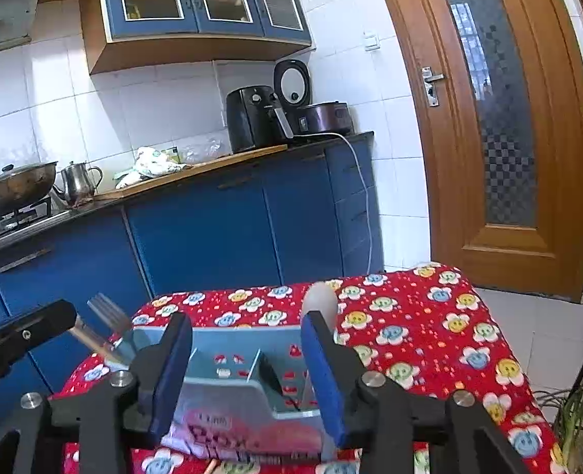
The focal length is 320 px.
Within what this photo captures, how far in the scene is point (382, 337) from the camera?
0.361 m

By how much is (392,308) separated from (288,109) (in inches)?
50.49

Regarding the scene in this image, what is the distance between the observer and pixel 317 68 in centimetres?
156.7

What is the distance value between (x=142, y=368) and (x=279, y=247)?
1.054 meters

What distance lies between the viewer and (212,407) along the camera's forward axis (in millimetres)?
203

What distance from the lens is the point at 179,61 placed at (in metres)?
1.258

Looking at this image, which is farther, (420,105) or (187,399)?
(420,105)

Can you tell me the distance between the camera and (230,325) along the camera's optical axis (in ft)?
1.485

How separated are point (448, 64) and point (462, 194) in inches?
23.00

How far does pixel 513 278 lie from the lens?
4.009 ft

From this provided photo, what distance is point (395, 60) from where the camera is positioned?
128.1 centimetres

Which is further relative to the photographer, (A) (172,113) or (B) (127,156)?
(A) (172,113)

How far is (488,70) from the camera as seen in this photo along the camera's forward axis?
39.82 inches

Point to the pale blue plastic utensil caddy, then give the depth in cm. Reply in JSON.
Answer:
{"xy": [239, 392], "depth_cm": 19.2}

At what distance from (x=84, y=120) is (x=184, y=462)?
1260 mm

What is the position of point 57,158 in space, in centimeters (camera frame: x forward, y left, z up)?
(93.9, 88.1, 31.1)

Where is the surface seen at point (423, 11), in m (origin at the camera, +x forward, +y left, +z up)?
(1.060, -0.636, 0.989)

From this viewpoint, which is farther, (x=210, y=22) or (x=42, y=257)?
(x=210, y=22)
